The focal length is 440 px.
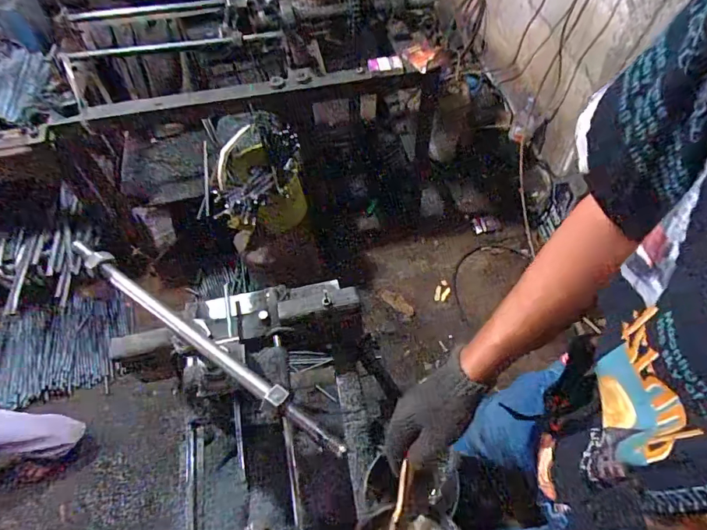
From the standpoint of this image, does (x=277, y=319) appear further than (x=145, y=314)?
No

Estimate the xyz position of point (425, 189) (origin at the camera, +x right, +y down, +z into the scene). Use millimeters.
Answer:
(289, -300, 1749)

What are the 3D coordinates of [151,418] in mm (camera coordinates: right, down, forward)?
(-616, 470, 1340)

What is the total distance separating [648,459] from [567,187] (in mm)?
1449

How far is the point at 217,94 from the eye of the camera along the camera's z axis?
112.6 cm

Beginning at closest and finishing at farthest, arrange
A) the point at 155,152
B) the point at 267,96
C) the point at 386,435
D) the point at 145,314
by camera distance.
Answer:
the point at 386,435, the point at 267,96, the point at 155,152, the point at 145,314

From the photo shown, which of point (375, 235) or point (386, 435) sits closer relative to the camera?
point (386, 435)

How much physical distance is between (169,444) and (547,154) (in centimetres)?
164.6

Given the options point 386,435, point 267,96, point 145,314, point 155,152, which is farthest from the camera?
point 145,314

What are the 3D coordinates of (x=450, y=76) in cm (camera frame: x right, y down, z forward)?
(48.3, -93.2, 217.2)

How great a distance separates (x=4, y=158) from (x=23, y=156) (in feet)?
0.18

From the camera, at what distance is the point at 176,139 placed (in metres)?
1.38

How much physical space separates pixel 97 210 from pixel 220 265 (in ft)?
1.45

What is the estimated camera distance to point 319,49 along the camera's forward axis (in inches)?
50.50

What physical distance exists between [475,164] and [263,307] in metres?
1.33

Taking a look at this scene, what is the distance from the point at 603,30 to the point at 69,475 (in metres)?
2.07

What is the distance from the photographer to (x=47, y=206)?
56.81 inches

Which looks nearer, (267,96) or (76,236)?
(267,96)

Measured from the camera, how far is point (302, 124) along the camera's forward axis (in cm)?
131.1

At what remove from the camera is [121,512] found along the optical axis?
1227 mm

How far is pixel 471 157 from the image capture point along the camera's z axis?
179.3 centimetres

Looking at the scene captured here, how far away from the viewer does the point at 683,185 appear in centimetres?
29.0

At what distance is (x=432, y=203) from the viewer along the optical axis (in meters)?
1.75
